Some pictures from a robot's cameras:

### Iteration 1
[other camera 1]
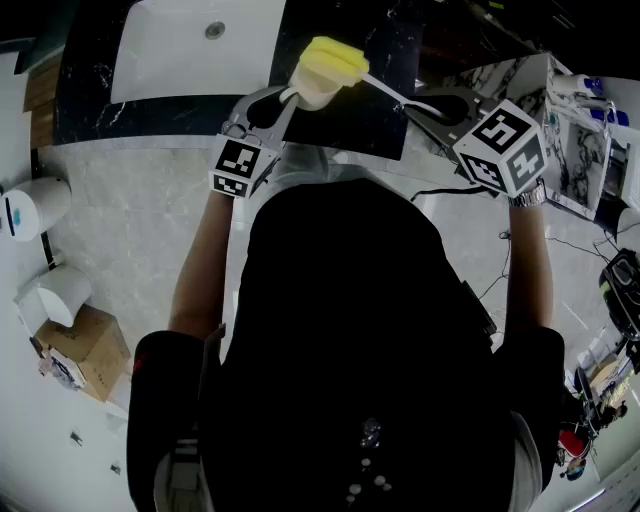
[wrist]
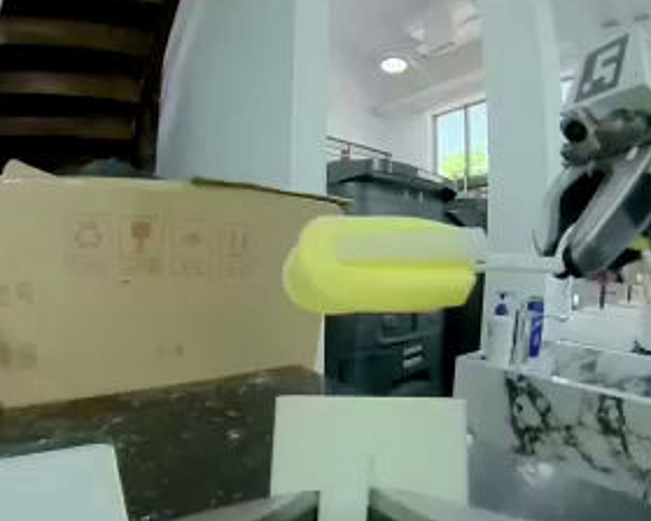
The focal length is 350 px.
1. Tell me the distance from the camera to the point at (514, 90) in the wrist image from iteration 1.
Maybe 1179 mm.
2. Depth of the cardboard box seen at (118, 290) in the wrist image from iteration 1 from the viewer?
Roughly 383 mm.

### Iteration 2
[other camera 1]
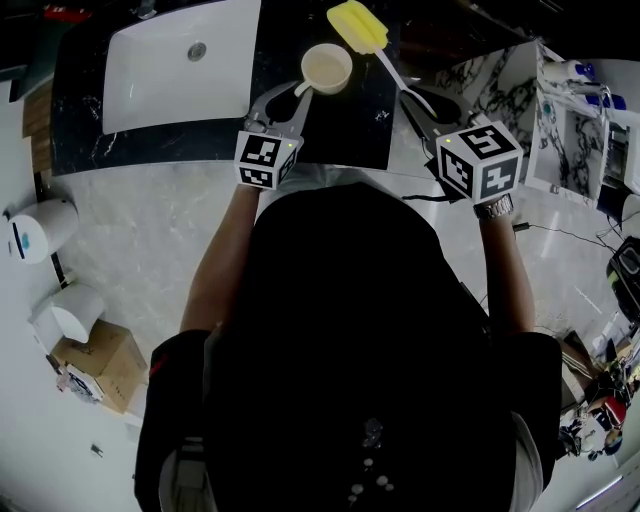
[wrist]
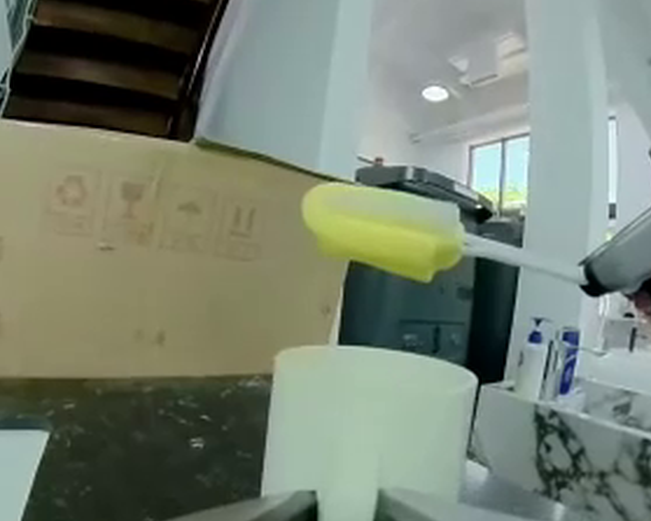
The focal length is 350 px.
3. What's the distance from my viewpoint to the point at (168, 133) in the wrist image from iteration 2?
That's 2013 mm.
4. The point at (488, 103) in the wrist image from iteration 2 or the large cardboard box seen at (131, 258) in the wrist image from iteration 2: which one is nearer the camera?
The large cardboard box seen at (131, 258) in the wrist image from iteration 2 is in front.
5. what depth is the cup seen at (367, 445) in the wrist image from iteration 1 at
112 mm.
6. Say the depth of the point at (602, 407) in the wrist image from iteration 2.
The camera is 737 mm from the point at (602, 407) in the wrist image from iteration 2.
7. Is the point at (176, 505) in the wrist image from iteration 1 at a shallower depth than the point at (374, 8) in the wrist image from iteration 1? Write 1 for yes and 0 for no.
1
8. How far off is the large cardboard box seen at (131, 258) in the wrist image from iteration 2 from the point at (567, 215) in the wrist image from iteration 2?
1217 mm
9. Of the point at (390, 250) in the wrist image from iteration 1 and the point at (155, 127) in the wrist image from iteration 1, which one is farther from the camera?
The point at (155, 127) in the wrist image from iteration 1 is the more distant one.
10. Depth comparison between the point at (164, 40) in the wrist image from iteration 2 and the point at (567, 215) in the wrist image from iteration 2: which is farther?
The point at (164, 40) in the wrist image from iteration 2 is further away.
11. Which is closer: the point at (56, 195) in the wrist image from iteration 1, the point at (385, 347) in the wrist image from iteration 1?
the point at (56, 195) in the wrist image from iteration 1
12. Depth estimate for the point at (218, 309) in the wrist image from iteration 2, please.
Estimated at 399 mm.
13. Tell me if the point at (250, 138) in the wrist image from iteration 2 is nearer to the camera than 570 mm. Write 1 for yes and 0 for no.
0
